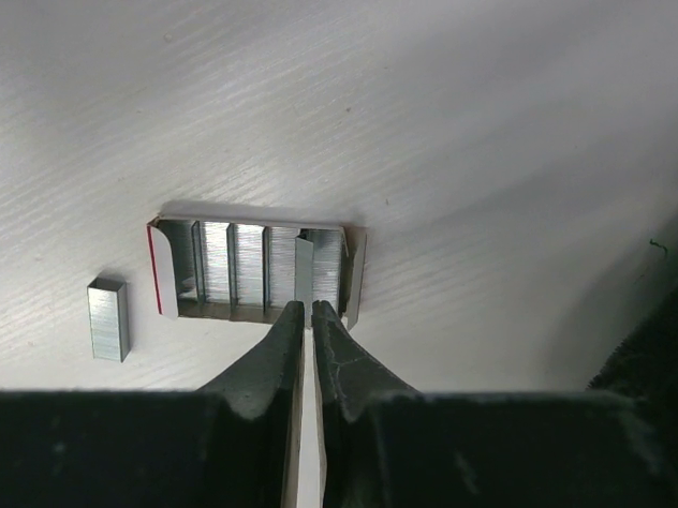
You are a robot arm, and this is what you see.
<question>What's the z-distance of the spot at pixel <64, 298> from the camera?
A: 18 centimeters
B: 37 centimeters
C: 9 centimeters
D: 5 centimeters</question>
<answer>A</answer>
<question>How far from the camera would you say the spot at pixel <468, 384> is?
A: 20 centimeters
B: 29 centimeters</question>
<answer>A</answer>
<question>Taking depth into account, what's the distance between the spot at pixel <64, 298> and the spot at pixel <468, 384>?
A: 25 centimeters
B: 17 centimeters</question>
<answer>B</answer>
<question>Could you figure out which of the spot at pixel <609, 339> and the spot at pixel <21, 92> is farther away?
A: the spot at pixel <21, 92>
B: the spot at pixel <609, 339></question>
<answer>B</answer>
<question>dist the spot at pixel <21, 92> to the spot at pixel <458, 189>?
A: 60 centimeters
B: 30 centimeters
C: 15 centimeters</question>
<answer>C</answer>
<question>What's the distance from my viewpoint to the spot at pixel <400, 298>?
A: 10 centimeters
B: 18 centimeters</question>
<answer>B</answer>
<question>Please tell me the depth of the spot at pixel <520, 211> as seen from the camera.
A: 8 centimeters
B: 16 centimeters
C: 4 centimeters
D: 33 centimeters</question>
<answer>B</answer>
